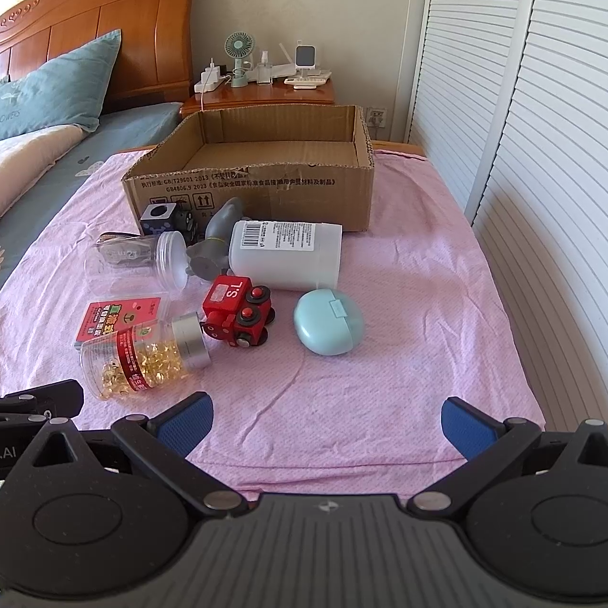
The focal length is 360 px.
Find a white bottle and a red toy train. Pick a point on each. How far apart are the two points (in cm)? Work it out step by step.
White bottle: at (280, 254), depth: about 25.2 cm
Red toy train: at (238, 309), depth: about 25.5 cm
Difference in the image plane: about 5.1 cm
Depth difference = 25.5 - 25.2 = 0.3 cm
Total distance = sqrt(difference in the image plane^2 + depth difference^2) = sqrt(5.1^2 + 0.3^2) = 5.1 cm
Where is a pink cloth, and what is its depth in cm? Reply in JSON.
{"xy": [301, 421], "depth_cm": 22.6}
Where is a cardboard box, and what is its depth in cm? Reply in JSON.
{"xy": [275, 167], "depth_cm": 29.4}
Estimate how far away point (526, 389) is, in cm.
24.4
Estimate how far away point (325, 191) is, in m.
0.313
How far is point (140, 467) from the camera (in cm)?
6.7
